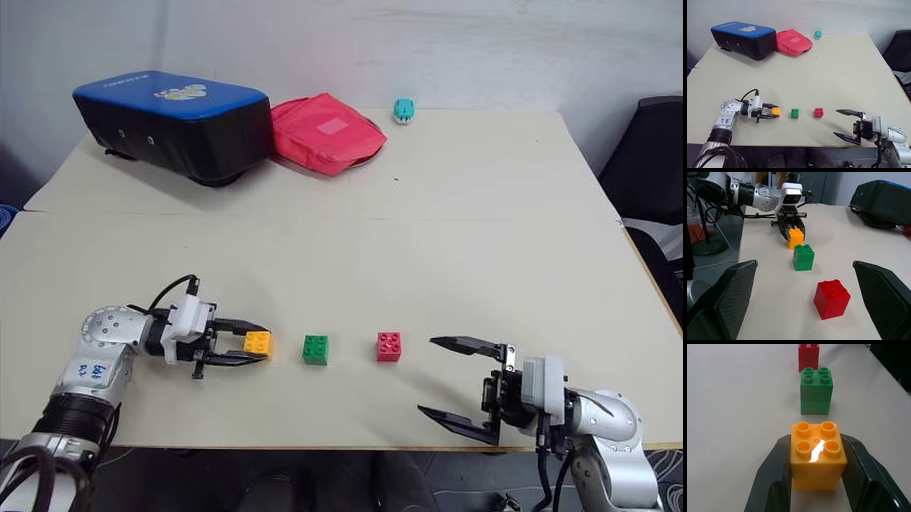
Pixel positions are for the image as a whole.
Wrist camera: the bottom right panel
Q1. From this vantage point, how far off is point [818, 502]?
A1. Around 83 millimetres.

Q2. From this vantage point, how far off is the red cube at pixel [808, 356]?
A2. Around 199 millimetres.

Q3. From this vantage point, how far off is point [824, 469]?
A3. Around 77 millimetres.

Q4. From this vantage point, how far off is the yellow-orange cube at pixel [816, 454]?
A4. Around 76 millimetres.

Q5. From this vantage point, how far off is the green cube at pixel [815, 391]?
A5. Around 130 millimetres.

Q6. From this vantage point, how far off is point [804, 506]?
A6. Around 82 millimetres.

